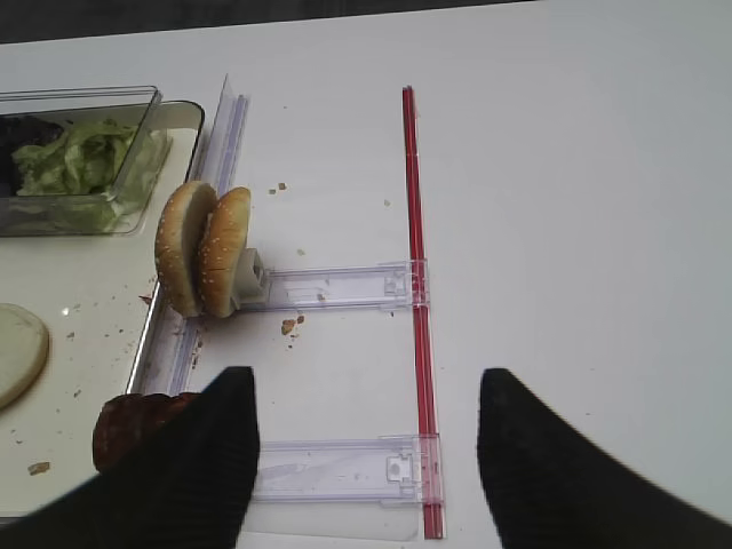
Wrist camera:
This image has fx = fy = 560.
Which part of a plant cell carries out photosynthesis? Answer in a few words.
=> The chloroplast.
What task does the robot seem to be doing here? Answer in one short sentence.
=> It seems to be putting together a burger.
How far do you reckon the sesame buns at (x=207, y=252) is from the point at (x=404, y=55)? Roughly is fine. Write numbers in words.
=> thirty-three centimetres
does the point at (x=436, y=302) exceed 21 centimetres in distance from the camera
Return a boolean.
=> true
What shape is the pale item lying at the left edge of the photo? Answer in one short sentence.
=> It looks round and flat, like a disc.
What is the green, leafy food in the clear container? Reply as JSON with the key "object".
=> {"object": "lettuce"}
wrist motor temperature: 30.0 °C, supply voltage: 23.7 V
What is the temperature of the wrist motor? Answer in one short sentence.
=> The wrist motor is at 30.0 °C.
